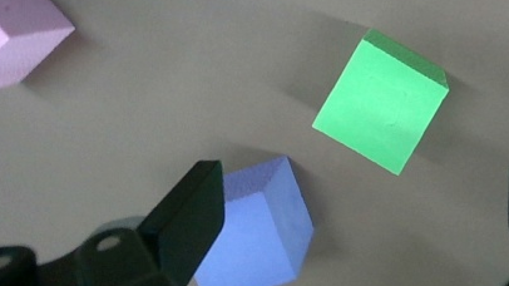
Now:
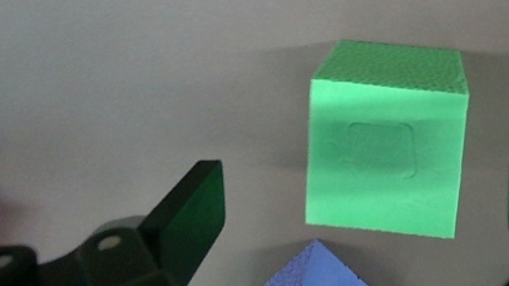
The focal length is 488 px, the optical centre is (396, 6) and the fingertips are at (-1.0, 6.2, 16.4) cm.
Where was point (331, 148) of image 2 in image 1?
[351, 86]
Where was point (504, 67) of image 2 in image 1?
[467, 93]
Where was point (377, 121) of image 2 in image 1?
[387, 82]
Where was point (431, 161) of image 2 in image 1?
[407, 121]
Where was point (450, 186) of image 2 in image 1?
[411, 142]
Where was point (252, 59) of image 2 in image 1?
[308, 14]
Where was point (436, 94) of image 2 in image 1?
[430, 82]
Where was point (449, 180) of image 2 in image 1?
[412, 138]
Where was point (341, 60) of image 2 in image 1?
[375, 39]
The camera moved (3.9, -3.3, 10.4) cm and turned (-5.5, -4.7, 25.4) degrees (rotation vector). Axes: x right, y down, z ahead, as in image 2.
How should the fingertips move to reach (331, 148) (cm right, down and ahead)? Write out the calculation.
Match in image 1: (351, 86)
Lens distortion: small
Corrected for the turn = (351, 86) rotated by (5.5, 4.7, -25.4) degrees = (418, 43)
Parallax in y = 43 - 148 = -105 px
Pixels from centre = 43 - 6 = 37 px
Depth = (focal length · move down - pixels from centre · move ahead) / parallax = (488 · (-3.3) - 37 · 10.4) / (-105) = (-1610.4 - 384.8) / (-105) = -1995.2 / (-105) = 19.0 cm
Right of the camera = (x - centre x) · depth / focal length = (331 - 396) · 19.0 / 488 = -2.5 cm
Down from the camera = (y - centre y) · depth / focal length = (148 - 6) · 19.0 / 488 = 5.5 cm
Offset = (right, down, depth) - fingertips = (-2.5, 5.5, 19.0) - (-1.0, 6.2, 16.4) = (-1.5, -0.7, 2.6) cm
Between the fingers? no
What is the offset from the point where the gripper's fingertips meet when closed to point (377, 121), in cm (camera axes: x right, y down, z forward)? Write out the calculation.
Match in image 1: (387, 82)
Lens distortion: small
Corrected for the turn = (387, 82) rotated by (5.5, 4.7, -25.4) degrees = (449, 24)
Parallax in y = 24 - 121 = -97 px
Pixels from centre = 24 - 6 = 18 px
Depth = (focal length · move down - pixels from centre · move ahead) / parallax = (488 · (-3.3) - 18 · 10.4) / (-97) = (-1610.4 - 187.2) / (-97) = -1797.6 / (-97) = 18.5 cm
Right of the camera = (x - centre x) · depth / focal length = (377 - 396) · 18.5 / 488 = -0.7 cm
Down from the camera = (y - centre y) · depth / focal length = (121 - 6) · 18.5 / 488 = 4.4 cm
Offset = (right, down, depth) - fingertips = (-0.7, 4.4, 18.5) - (-1.0, 6.2, 16.4) = (0.3, -1.8, 2.1) cm
Between the fingers? no
